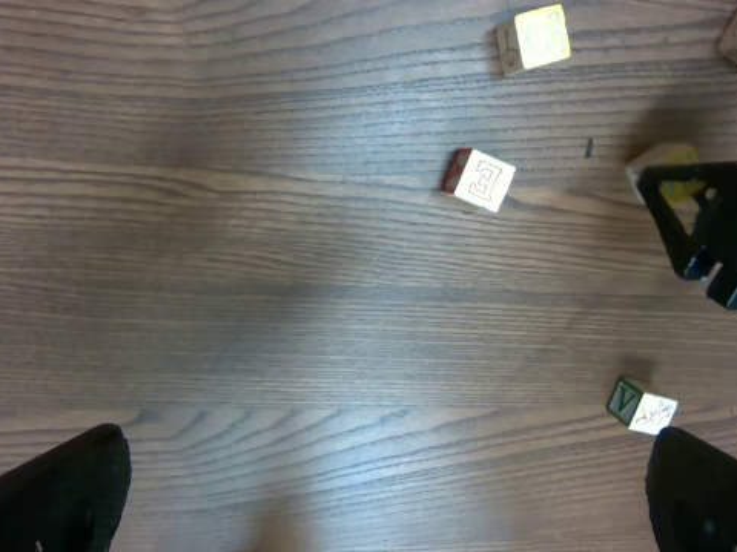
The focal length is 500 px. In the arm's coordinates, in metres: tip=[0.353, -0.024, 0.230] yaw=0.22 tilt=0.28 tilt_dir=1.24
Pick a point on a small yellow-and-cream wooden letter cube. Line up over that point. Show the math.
Small yellow-and-cream wooden letter cube: pixel (535, 40)
Going straight down, the gripper lands at: (325, 248)
Error right in the image: about 0.119 m
Error up in the image: about 0.126 m
Image right, in the arm's axes = (cos(yaw), sin(yaw)) = (cos(0.22), sin(0.22)) = (0.976, 0.218)
Image up, in the arm's axes = (-sin(yaw), cos(yaw)) = (-0.218, 0.976)
Move = error right * image right + error up * image up = 0.119 * (0.976, 0.218) + 0.126 * (-0.218, 0.976) = (0.089, 0.149) m
Target = tip + move = (0.353, -0.024) + (0.089, 0.149) = (0.442, 0.125) m
Distance to move = sqrt(0.089^2 + 0.149^2) = 0.174 m
Already lined up (within 0.02 m)? 0.174 >= 0.02, so no
